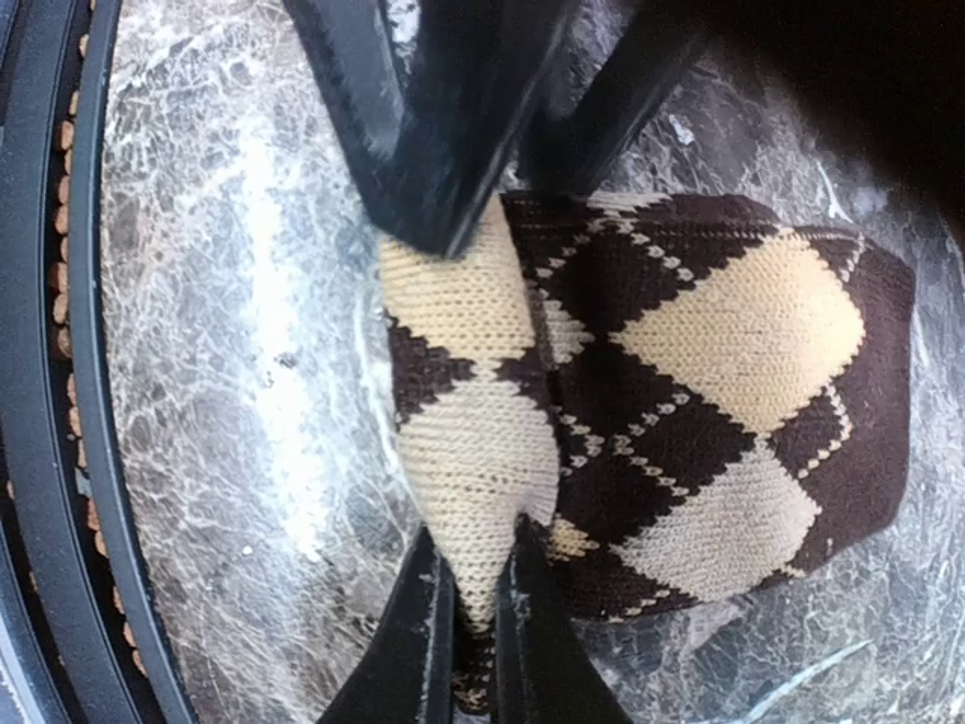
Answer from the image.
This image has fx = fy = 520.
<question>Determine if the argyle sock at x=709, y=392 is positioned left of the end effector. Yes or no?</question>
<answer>No</answer>
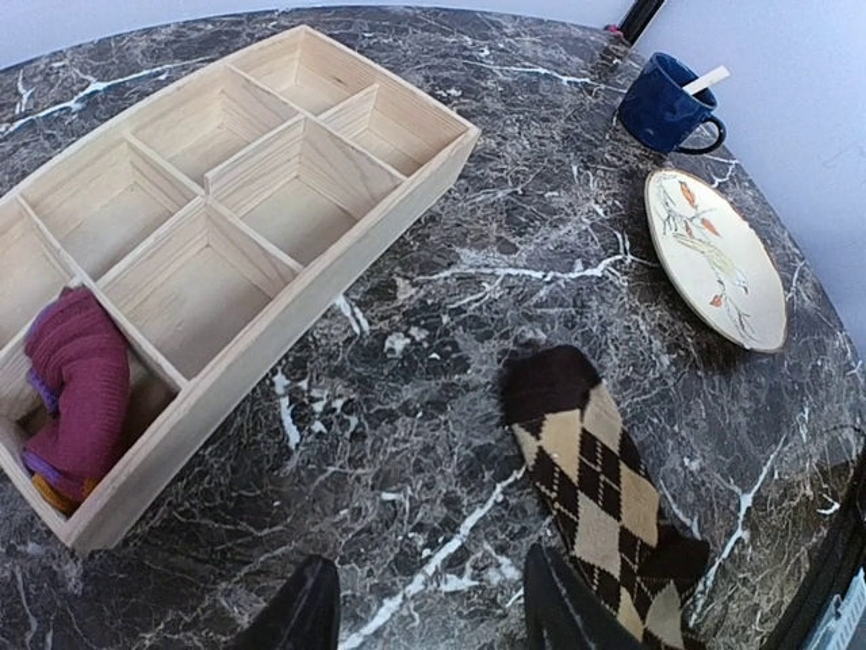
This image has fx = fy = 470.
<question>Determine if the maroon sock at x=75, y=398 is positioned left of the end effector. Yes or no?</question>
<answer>Yes</answer>
